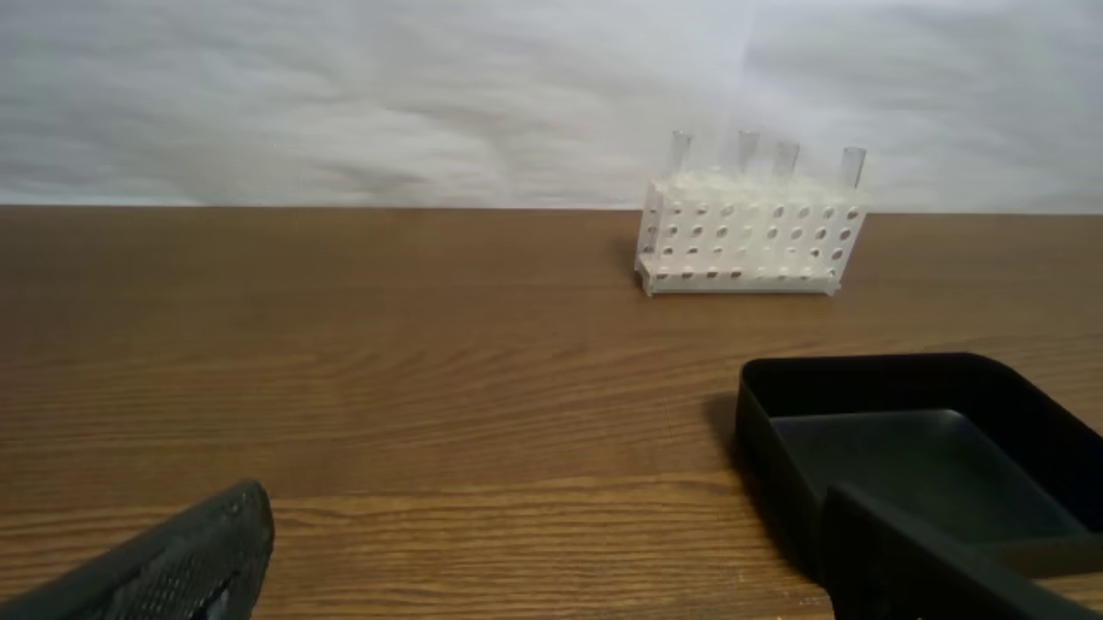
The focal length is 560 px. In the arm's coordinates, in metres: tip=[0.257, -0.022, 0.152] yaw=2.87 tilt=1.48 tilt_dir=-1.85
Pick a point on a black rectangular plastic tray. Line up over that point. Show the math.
Black rectangular plastic tray: pixel (933, 429)
Spot straight below the gripper: below the picture
Error right in the picture ≈ 0.255 m
Error up in the picture ≈ 0.205 m
Picture right, in the arm's axes = (cos(yaw), sin(yaw)) = (cos(2.87), sin(2.87)) = (-0.963, 0.268)
Picture up, in the arm's axes = (-sin(yaw), cos(yaw)) = (-0.268, -0.963)
Move = error right * picture right + error up * picture up = 0.255 * (-0.963, 0.268) + 0.205 * (-0.268, -0.963) = (-0.301, -0.129) m
Goal = tip + move = (0.257, -0.022) + (-0.301, -0.129) = (-0.044, -0.151) m
Length of the move = sqrt((-0.301)^2 + (-0.129)^2) = 0.327 m
Lined up to begin with (within 0.02 m)? 0.327 >= 0.02, so no
